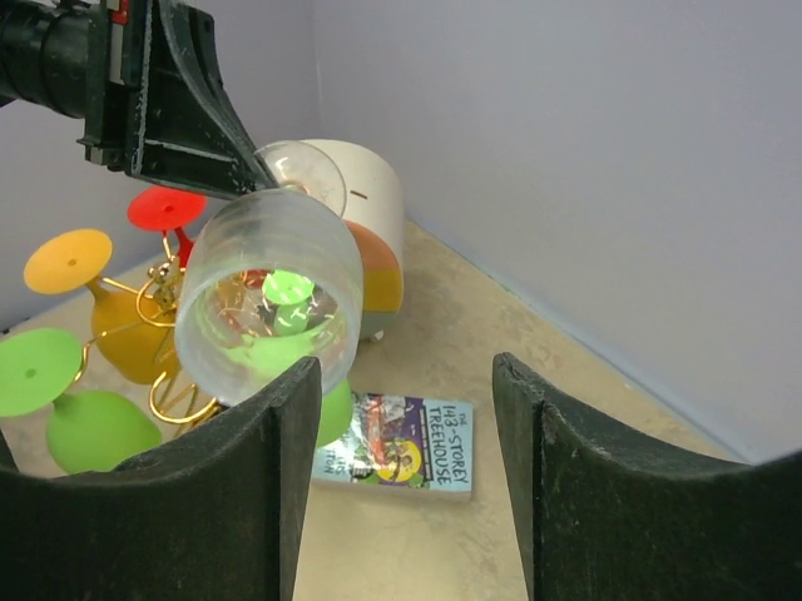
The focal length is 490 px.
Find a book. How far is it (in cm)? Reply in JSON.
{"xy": [405, 443], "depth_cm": 63.6}
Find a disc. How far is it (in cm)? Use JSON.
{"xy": [70, 259], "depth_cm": 43.8}
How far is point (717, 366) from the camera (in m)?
0.633
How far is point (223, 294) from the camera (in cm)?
18.4
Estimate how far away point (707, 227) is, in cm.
55.4
